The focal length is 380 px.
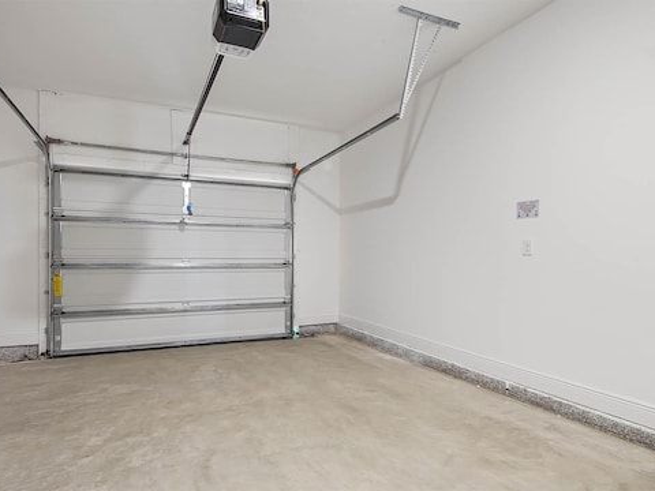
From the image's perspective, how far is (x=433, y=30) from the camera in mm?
3045

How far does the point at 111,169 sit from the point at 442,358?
163 inches

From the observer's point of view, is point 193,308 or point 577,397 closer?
point 577,397

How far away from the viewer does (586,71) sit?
2.57m

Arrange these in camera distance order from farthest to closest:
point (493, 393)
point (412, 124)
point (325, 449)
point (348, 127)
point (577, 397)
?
1. point (348, 127)
2. point (412, 124)
3. point (493, 393)
4. point (577, 397)
5. point (325, 449)

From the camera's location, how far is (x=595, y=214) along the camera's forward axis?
8.21 feet

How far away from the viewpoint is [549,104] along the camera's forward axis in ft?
9.16

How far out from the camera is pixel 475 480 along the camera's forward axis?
1870mm

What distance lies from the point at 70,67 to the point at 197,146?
4.94 ft

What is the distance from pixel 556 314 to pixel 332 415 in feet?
5.65

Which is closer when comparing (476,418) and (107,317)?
(476,418)

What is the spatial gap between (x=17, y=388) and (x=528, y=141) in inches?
179

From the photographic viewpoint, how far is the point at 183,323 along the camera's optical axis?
4594mm

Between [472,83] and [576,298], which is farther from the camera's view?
[472,83]

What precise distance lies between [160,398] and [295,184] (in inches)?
128

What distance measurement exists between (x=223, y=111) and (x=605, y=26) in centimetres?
382

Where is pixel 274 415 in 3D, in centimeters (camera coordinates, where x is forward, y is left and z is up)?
(257, 37, -117)

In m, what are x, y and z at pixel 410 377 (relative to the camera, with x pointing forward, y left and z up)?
(3.45, -0.74, -1.20)

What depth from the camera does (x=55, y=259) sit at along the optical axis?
399 centimetres

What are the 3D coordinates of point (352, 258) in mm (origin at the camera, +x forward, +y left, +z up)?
(5224, -338, -179)

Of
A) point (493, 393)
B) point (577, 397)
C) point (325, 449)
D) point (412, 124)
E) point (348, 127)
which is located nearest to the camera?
point (325, 449)

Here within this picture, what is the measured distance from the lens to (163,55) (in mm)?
3322

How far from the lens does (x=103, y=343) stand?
4.21m
